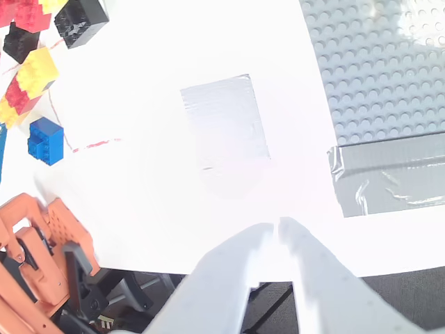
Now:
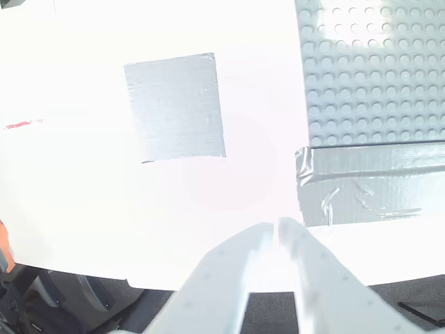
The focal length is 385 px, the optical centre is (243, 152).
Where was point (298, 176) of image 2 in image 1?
[332, 172]
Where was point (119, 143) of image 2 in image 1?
[183, 154]
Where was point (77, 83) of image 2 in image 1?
[144, 107]
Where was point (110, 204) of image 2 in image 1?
[181, 206]
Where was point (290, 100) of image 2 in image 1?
[316, 107]
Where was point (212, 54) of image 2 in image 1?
[247, 75]
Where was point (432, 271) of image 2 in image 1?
out of view
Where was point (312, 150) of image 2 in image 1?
[340, 148]
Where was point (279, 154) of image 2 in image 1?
[313, 154]
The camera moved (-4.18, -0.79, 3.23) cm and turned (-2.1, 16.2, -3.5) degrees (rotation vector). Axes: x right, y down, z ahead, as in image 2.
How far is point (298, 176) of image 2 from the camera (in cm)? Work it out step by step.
Match in image 1: (332, 172)
Lens distortion: small
Corrected for the turn = (332, 172) rotated by (2.1, -16.2, 3.5) degrees = (221, 159)
Disparity in x = 221 − 298 = -77 px
Pixels from centre = 221 − 243 = -22 px
Depth = (focal length × move right − pixels from centre × move ahead) / disparity = (385 × (-4.18) − (-22) × 3.23) / (-77) = (-1609.3 − (-71.06)) / (-77) = -1538.24 / (-77) = 20.0 cm
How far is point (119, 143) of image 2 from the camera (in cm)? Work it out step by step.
Match in image 1: (183, 154)
Lens distortion: too large to triangulate
Depth ≈ 21.2 cm
